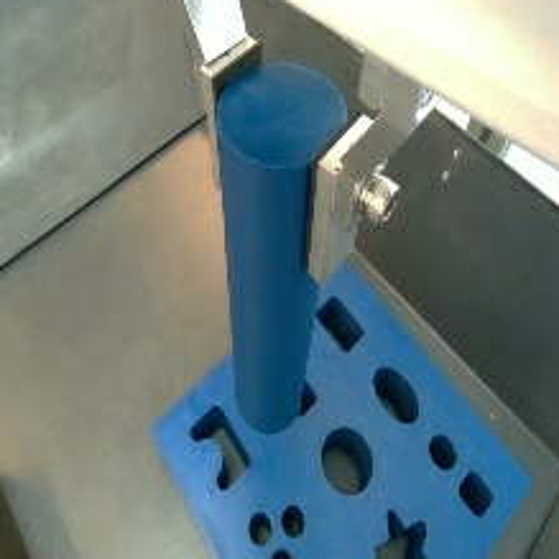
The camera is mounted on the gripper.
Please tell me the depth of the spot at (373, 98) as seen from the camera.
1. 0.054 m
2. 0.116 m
2
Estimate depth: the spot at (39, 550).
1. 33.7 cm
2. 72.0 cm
1
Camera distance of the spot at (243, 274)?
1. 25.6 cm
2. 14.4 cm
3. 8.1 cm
2
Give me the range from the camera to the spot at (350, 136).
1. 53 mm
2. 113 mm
2
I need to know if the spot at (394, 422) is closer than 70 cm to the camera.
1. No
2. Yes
2
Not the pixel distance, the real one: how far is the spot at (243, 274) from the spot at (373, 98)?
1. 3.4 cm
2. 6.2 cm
2
